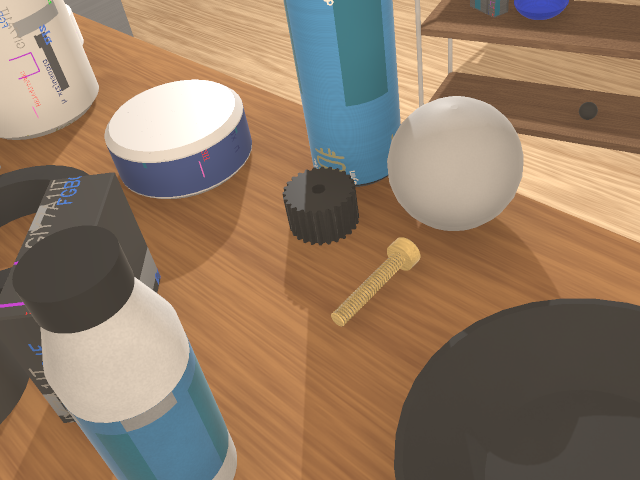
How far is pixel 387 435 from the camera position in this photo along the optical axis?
0.263 metres

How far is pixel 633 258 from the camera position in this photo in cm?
31.1

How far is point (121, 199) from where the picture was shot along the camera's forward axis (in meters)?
0.303

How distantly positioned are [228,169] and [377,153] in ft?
0.298

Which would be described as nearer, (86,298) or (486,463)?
(86,298)

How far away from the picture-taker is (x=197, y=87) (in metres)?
0.416

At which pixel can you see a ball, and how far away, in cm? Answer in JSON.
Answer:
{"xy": [455, 163], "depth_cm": 29.6}

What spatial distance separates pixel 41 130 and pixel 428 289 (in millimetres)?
301

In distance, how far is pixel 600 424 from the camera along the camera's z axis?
9.82 inches

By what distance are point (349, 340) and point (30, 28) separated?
0.294m

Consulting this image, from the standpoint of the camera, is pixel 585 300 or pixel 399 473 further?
pixel 585 300

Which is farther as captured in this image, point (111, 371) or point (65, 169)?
point (65, 169)

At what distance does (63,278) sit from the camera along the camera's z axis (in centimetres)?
18.0

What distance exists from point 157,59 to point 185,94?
0.138 metres

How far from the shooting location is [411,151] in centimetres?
30.6

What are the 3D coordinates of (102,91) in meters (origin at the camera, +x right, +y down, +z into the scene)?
(-0.165, -0.113, 0.504)

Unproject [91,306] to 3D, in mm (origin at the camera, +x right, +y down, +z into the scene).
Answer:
(-62, 18, 179)

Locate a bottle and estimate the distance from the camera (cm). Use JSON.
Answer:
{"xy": [122, 361], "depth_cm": 19.1}

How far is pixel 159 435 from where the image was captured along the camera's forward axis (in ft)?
0.694
